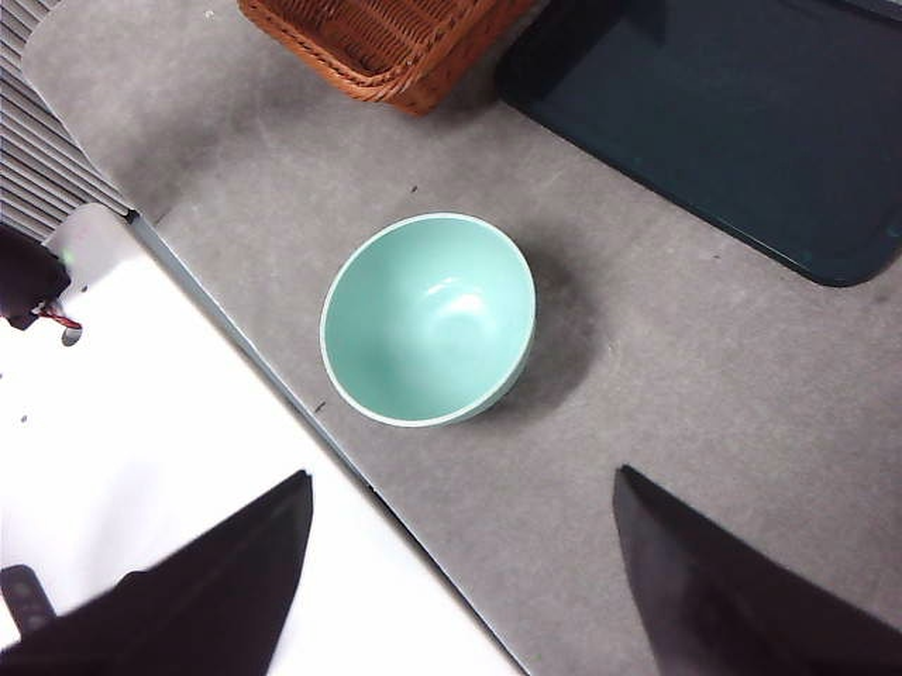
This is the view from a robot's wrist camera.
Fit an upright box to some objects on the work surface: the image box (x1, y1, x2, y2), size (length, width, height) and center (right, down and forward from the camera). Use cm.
1. mint green bowl: [320, 213, 536, 427]; [11.5, 11.4, 5.6]; [-0.6, -0.5, 35.7] cm

